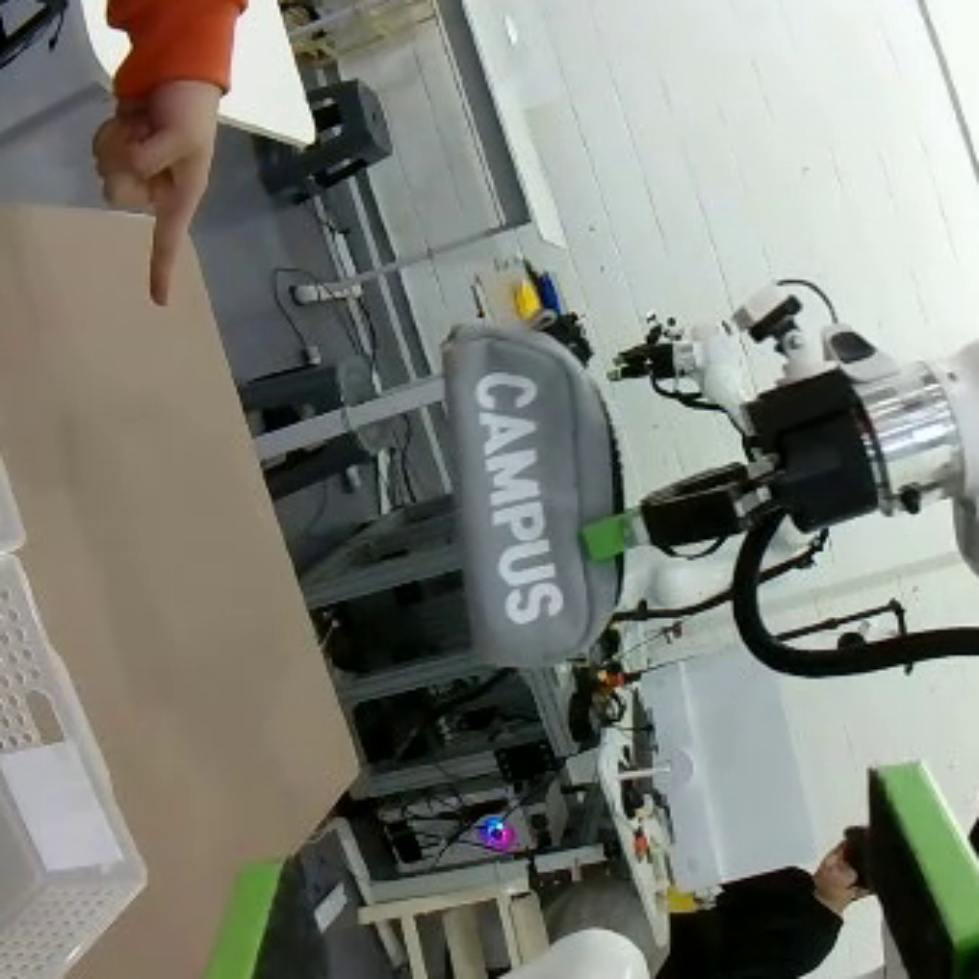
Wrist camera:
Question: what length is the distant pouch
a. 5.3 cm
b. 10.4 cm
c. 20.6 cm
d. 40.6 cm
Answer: c. 20.6 cm

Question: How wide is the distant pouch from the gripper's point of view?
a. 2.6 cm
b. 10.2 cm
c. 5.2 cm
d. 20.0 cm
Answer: b. 10.2 cm

